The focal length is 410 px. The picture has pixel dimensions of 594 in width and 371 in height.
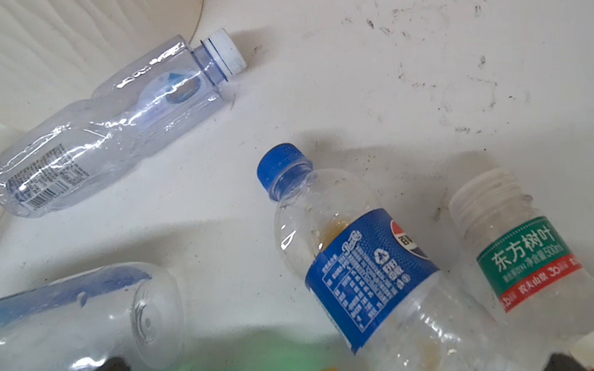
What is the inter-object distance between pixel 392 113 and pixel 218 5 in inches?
7.64

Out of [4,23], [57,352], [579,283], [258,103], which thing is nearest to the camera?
[579,283]

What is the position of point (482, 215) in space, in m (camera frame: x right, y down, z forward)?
(0.096, 0.014, 0.205)

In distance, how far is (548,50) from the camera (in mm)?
270

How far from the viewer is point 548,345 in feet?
0.56

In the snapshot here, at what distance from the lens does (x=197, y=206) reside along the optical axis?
0.30 meters

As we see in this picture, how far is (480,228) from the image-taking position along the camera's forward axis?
0.20 m

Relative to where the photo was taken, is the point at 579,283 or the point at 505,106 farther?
the point at 505,106

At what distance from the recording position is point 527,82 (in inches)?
10.46

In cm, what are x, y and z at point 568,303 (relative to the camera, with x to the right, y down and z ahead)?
(11.9, 4.8, 17.4)

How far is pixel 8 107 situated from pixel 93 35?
84mm

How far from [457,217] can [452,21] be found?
0.528 ft

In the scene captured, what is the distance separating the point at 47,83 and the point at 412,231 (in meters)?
0.26

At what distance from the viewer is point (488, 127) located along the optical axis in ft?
0.86

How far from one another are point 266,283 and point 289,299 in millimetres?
18

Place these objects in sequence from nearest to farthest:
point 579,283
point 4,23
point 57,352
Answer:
1. point 579,283
2. point 57,352
3. point 4,23

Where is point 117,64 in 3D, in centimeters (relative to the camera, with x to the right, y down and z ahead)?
(-12.9, -8.3, 30.9)

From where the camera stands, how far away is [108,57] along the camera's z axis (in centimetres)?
30.1

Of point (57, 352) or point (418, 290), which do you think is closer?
point (418, 290)

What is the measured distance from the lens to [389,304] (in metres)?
0.19

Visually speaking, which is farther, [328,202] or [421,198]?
[421,198]

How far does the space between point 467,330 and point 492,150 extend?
0.12m

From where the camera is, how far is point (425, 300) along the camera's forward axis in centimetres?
18.5
